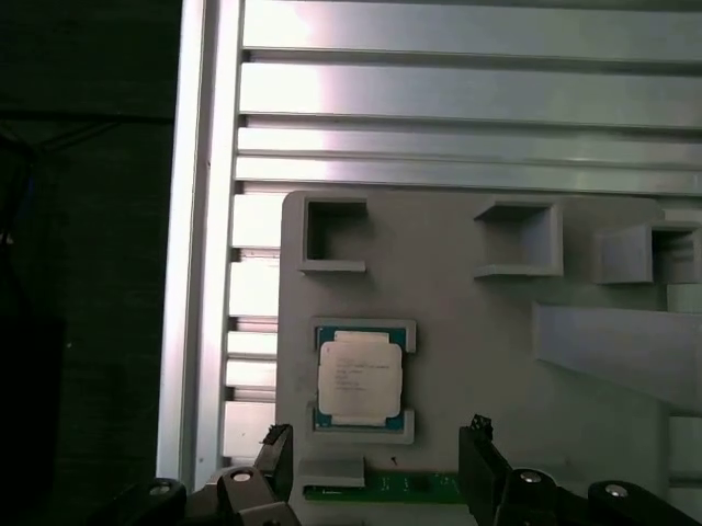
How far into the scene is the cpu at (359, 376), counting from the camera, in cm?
~22.5 cm
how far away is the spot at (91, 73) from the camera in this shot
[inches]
~44.4 in
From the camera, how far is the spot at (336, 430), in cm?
~22.8 cm
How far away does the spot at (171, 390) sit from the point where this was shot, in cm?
~24.7 cm
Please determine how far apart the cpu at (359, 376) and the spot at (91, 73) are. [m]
~1.267 m
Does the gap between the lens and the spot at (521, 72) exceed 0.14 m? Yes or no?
yes
